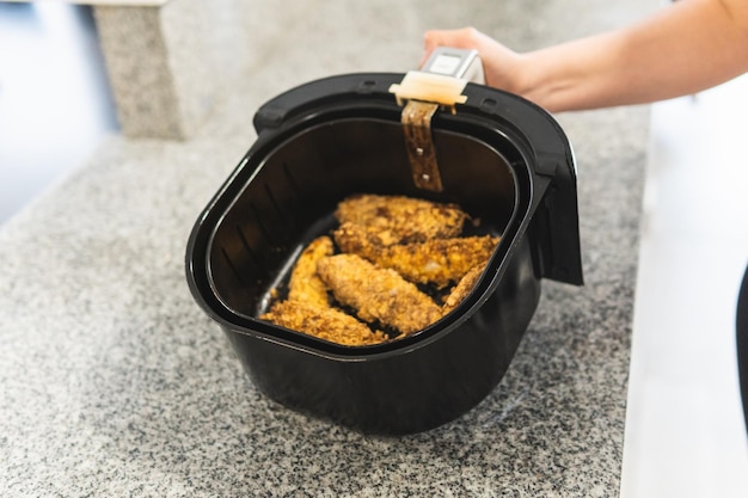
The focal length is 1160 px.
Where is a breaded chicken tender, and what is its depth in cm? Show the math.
Position in the image: (420, 254)
Endpoints: (338, 246), (486, 260)
Span in the image = √((486 − 338)² + (260 − 246)²) = 149 px
Actual span ≈ 10.1 cm
Depth = focal length × actual span / span in the image = 1160 × 10.1 / 149 = 78.6 cm
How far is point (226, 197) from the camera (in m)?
0.763
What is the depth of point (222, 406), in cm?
78.2
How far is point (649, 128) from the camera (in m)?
1.000
